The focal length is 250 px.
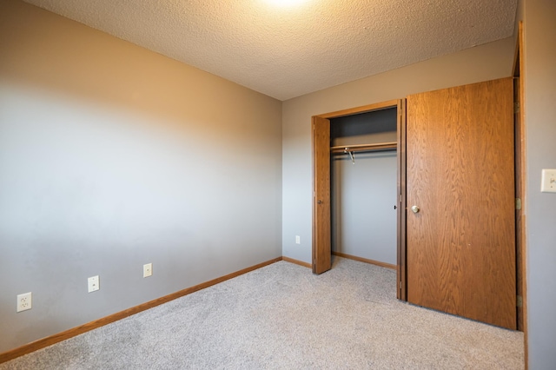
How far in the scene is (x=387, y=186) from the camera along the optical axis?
3.30 metres

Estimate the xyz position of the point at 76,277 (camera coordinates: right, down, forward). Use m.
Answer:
(-1.54, 0.71, 1.89)

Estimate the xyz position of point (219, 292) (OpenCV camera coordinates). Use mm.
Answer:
(-619, 1133, 2605)

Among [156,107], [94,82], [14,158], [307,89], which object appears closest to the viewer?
[14,158]

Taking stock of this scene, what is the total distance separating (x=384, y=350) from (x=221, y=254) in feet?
6.14

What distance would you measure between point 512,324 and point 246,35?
312cm

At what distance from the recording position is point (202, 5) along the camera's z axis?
1.71 m

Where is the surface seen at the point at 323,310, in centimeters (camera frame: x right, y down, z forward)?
(41, 113, 222)

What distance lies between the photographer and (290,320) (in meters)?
2.07

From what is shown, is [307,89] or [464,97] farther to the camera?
[307,89]

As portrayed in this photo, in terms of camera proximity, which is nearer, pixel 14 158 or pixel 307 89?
pixel 14 158

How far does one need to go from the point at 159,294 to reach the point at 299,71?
2720mm

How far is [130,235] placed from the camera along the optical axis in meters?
2.18

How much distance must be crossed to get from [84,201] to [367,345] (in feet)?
7.79

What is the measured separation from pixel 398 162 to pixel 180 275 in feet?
8.02

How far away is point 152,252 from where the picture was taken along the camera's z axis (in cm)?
232

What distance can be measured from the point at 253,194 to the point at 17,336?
7.64 feet

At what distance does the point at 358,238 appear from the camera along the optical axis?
11.8 feet

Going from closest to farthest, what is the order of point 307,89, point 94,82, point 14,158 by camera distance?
point 14,158 < point 94,82 < point 307,89

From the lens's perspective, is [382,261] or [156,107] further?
[382,261]

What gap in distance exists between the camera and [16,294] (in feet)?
5.42

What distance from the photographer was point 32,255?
5.62 feet

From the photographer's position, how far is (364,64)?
2.59 m
